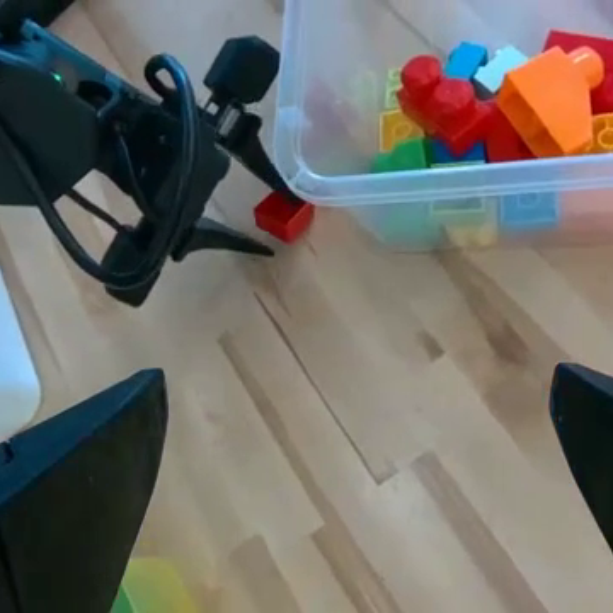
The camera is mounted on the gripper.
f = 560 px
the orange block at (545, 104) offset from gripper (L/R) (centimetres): right by 12.2
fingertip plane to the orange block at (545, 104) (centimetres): 25.2
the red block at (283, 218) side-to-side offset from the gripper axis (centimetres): left by 3.8
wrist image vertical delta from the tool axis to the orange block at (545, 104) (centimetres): up by 5.3
